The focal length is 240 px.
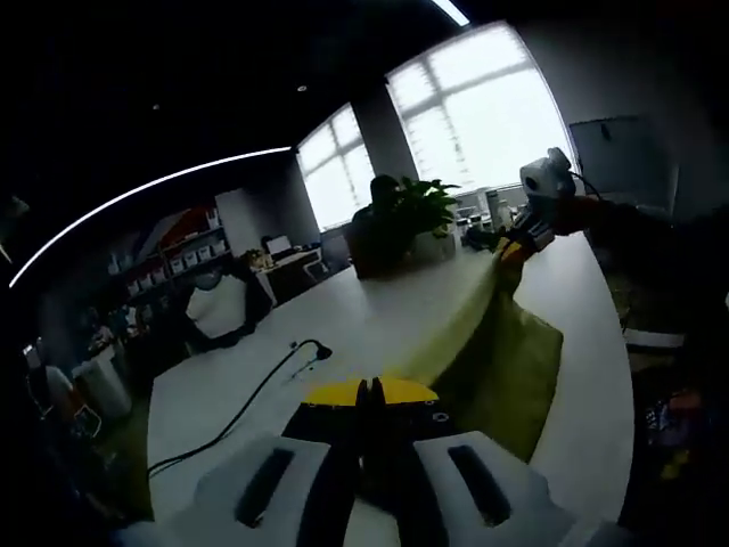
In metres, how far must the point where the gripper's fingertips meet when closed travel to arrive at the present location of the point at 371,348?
0.397

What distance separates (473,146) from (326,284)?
81.95 inches

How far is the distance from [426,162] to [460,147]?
0.466 m

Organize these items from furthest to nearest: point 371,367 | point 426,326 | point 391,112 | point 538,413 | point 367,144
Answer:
point 367,144
point 391,112
point 426,326
point 371,367
point 538,413

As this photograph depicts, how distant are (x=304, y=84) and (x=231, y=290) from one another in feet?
7.525

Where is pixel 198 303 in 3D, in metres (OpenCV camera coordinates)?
(-0.766, 0.147, 0.843)

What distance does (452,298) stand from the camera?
0.608m

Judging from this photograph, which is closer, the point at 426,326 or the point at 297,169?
the point at 426,326

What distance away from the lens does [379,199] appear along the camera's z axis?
3.260ft

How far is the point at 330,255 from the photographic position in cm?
255.3

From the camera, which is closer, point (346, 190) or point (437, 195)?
point (437, 195)

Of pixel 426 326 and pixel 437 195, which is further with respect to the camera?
pixel 437 195

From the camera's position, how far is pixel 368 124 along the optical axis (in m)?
2.754

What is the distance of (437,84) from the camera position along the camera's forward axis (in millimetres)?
1973

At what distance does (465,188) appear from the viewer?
2.374 meters

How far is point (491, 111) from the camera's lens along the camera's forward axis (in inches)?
69.70

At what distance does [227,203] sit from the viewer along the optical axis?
14.435ft

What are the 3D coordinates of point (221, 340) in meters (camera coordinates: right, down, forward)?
(-0.597, 0.276, 0.780)

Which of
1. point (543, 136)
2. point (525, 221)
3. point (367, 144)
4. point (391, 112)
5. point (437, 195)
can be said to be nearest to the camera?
point (525, 221)

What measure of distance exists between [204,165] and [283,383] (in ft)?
12.217

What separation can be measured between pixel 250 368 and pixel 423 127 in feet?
9.144

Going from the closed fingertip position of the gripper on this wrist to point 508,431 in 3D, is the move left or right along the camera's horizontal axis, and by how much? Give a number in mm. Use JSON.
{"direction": "right", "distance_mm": 161}

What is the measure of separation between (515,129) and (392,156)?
5.042ft

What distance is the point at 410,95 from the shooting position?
2.244 meters

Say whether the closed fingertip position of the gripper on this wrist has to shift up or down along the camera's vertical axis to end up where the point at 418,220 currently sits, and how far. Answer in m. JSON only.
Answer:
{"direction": "up", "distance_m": 0.250}

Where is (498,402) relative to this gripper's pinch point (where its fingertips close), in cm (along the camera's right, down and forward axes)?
(16.6, 12.1, 12.0)

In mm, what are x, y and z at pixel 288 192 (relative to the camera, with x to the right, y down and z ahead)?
(-1788, -1666, 4689)
